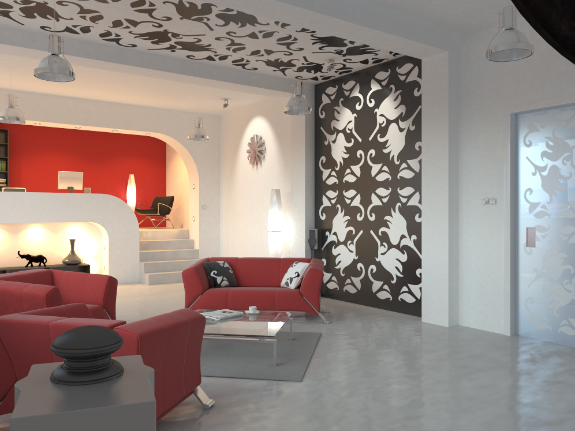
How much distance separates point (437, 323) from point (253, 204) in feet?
15.7

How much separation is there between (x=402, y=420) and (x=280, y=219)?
5573 millimetres

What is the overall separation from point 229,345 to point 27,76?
564cm

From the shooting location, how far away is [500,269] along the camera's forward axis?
5.80m

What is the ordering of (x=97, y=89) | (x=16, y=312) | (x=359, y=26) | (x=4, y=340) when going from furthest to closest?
1. (x=97, y=89)
2. (x=359, y=26)
3. (x=16, y=312)
4. (x=4, y=340)

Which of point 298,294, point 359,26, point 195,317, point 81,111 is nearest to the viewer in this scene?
point 195,317

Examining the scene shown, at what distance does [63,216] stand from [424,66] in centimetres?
675

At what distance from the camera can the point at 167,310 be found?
7.20m

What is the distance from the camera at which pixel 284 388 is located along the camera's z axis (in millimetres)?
3983

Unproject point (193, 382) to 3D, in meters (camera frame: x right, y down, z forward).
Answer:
(-0.65, 1.15, 3.54)

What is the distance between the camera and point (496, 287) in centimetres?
584

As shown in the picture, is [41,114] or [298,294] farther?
[41,114]

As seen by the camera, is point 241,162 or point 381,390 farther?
point 241,162

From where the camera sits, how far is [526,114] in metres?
5.64

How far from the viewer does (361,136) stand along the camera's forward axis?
7608 mm

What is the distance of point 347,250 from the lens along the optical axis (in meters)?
7.86

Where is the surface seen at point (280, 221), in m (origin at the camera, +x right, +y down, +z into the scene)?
(-0.11, 0.11, 8.70)

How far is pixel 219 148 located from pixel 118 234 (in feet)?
9.36

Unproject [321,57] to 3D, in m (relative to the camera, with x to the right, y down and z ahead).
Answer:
(0.46, -2.17, 7.01)

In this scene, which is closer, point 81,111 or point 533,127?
point 533,127

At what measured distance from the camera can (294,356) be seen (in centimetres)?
482

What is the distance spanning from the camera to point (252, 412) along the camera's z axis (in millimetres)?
3485

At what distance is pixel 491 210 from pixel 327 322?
2.35 m
